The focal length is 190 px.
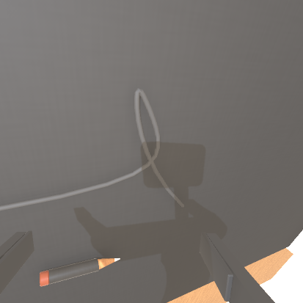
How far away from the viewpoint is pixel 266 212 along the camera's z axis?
1.352 feet

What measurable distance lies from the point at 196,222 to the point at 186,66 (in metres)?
0.232

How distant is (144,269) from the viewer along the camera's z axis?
11.92 inches

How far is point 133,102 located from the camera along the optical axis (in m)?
0.159

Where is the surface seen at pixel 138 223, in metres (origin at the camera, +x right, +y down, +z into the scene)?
(-0.017, 0.094, 0.238)

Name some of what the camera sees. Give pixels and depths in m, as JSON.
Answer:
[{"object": "marker", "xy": [73, 271], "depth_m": 0.206}]

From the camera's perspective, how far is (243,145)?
259 mm

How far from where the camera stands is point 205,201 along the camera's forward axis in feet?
0.930

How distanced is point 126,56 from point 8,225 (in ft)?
0.575

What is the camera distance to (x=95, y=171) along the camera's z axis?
0.172 m

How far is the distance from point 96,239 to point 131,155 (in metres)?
0.118

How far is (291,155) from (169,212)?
0.225 m

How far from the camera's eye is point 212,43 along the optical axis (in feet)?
0.558

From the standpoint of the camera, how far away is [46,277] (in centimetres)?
19.1

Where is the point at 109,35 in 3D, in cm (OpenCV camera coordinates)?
(-2.9, -7.6, 13.0)
